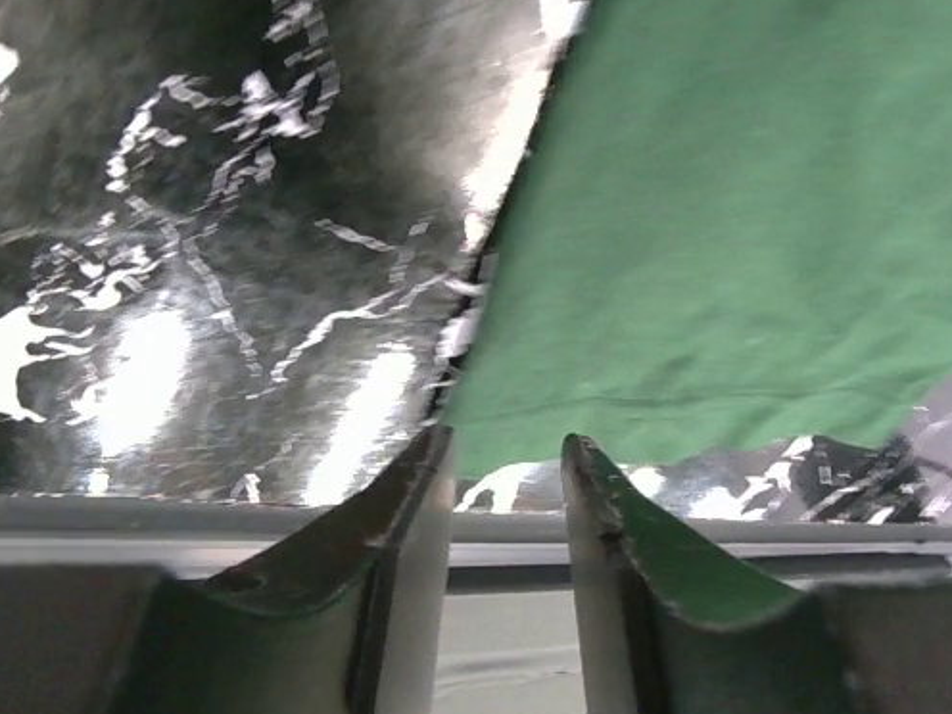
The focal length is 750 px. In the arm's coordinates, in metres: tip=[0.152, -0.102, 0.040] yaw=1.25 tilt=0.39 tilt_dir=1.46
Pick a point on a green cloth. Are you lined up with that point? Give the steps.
Green cloth: at (832, 142)
Going straight down, the gripper lands at: (456, 342)
Gap right in the picture ≈ 0.091 m
Gap up in the picture ≈ 0.034 m
Picture right, in the arm's axes = (cos(yaw), sin(yaw)) = (cos(1.25), sin(1.25)) = (0.315, 0.949)
Picture up, in the arm's axes = (-sin(yaw), cos(yaw)) = (-0.949, 0.315)
Move = gap right * picture right + gap up * picture up = 0.091 * (0.315, 0.949) + 0.034 * (-0.949, 0.315) = (-0.004, 0.097) m
Goal = tip + move = (0.152, -0.102) + (-0.004, 0.097) = (0.148, -0.005) m
Length of the move = sqrt((-0.004)^2 + 0.097^2) = 0.097 m
Lined up (within 0.02 m)? 0.097 >= 0.02, so no
